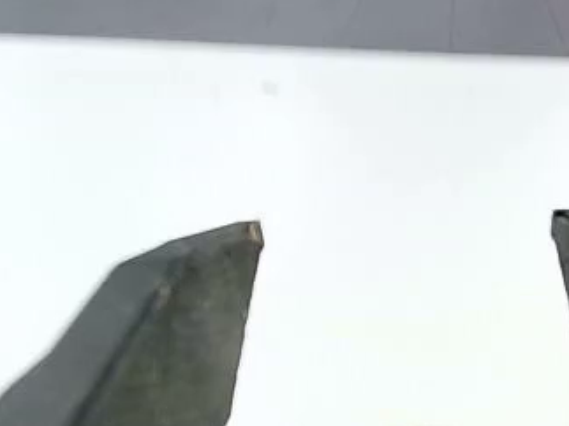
The actual distance between the spot at pixel (222,129) and the spot at pixel (154,282) is close to 34.5 centimetres.
The camera sees the spot at pixel (428,398) at a depth of 20.7 centimetres.
In camera coordinates, the spot at pixel (210,238) has a depth of 8.8 centimetres.
Straight-line distance, the spot at pixel (428,398) to the spot at pixel (147,310): 17.1 centimetres.
